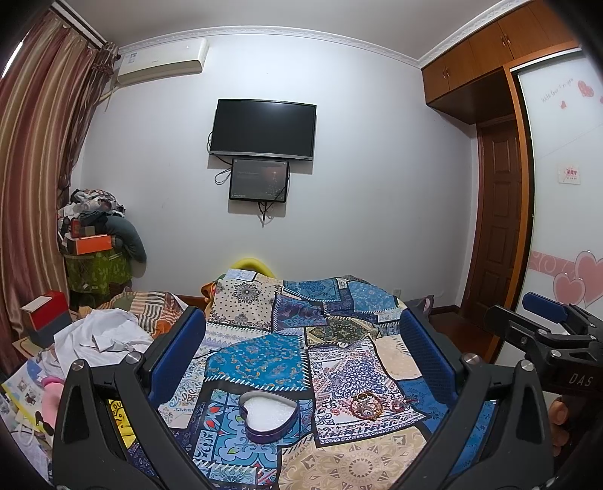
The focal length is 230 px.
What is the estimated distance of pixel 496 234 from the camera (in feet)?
5.080

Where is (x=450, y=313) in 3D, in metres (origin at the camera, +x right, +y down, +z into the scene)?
(1.582, 0.755, 2.030)

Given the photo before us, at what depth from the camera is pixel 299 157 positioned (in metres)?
1.538

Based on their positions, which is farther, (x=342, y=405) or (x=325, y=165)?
(x=325, y=165)

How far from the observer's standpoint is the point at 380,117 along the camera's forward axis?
64.44 inches

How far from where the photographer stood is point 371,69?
155.4cm

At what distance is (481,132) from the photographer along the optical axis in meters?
1.626

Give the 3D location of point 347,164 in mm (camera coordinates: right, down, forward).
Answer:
(344, -597, 1661)

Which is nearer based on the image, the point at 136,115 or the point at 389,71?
the point at 136,115

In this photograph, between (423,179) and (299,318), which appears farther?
(423,179)

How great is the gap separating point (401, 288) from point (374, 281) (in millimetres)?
300

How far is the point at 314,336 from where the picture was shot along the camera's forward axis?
63.9 centimetres

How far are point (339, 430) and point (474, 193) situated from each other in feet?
8.064

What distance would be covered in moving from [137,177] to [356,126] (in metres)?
1.776

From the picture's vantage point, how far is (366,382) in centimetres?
36.4

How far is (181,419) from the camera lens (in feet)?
0.927

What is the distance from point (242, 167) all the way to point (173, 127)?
0.695 metres

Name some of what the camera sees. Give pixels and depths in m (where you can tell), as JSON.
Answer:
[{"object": "crumpled white cloth", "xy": [101, 335]}, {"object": "blue patchwork quilt", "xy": [263, 354], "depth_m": 0.492}, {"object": "open heart-shaped tin", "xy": [268, 414], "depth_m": 0.300}]
